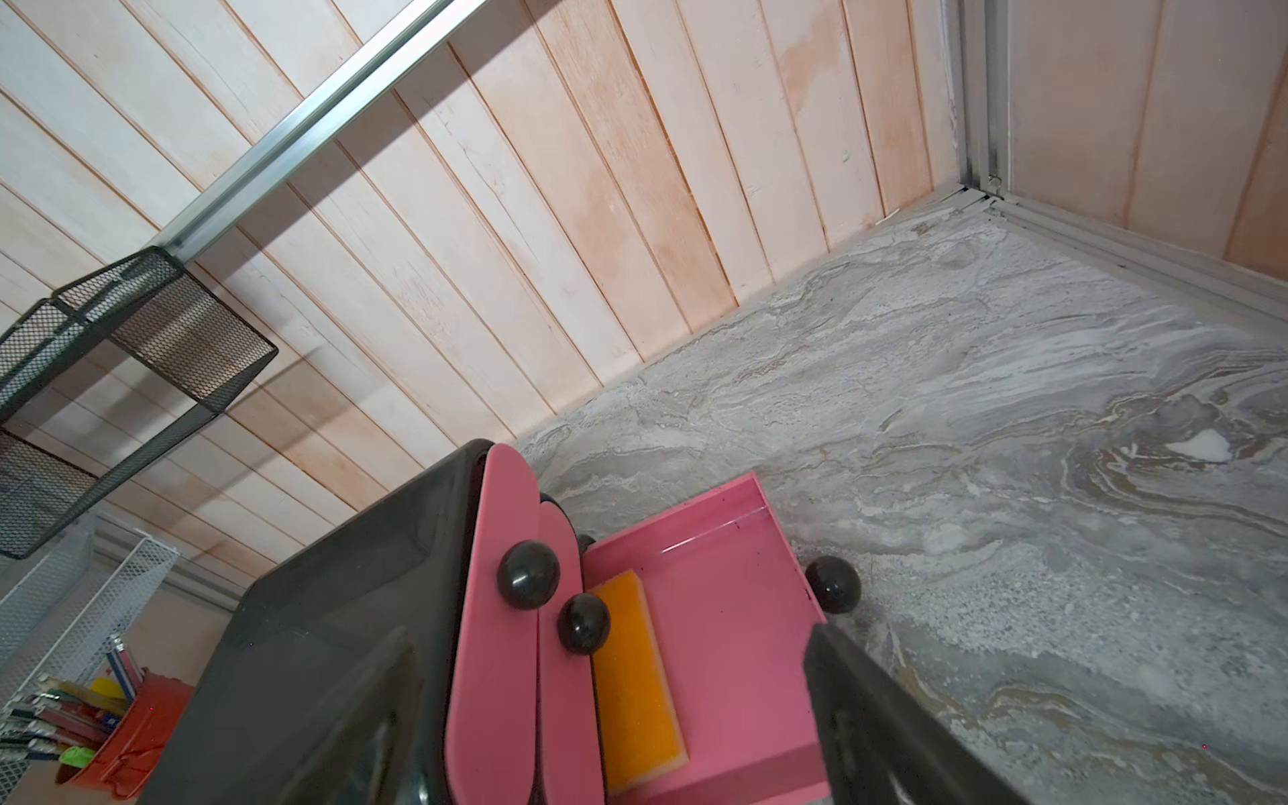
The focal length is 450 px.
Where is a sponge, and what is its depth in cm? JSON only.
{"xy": [641, 736], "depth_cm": 27.4}
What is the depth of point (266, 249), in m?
0.49
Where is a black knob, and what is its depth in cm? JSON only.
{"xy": [530, 563], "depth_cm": 22.7}
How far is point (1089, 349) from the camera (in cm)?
30.8
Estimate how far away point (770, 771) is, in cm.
24.3
